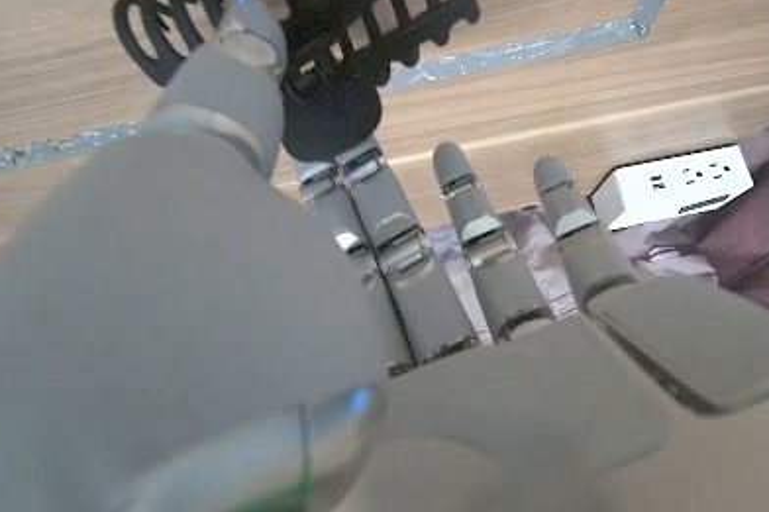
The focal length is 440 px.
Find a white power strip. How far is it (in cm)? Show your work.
Pixel: (677, 187)
Opposite edges: (666, 160), (677, 215)
Span in the image = sqrt((677 - 666)^2 + (215 - 160)^2) = 56 px
True span: about 6.0 cm
Distance from the camera = focal length * true span / span in the image = 440 * 6.0 / 56 = 47.1 cm
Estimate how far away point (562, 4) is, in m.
0.237
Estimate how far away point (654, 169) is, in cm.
45.3
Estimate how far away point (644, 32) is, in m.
0.270
